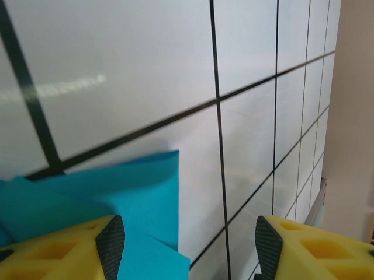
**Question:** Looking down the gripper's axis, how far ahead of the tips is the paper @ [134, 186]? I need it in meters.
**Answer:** About 0.012 m

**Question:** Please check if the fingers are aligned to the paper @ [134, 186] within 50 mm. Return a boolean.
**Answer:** True

